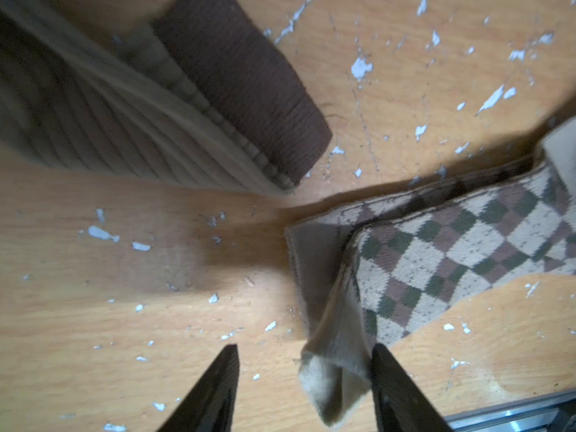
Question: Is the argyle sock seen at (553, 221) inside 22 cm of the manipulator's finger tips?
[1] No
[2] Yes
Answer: [2] Yes

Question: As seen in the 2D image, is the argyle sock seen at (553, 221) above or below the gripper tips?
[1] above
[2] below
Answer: [1] above

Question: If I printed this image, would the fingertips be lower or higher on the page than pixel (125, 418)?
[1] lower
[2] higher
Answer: [2] higher

